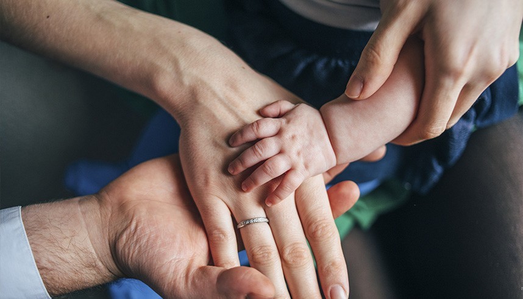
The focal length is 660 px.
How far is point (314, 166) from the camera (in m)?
0.389
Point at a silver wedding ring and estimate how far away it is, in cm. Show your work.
Location: (252, 221)
Endpoints: (236, 226), (267, 218)
Size in the image = √((267 − 236)² + (226 − 218)²) = 32 px
Actual size ≈ 1.9 cm
Distance = focal length × actual size / size in the image = 660 × 1.9 / 32 = 39.2 cm
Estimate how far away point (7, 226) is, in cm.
37.7
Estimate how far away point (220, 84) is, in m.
0.412
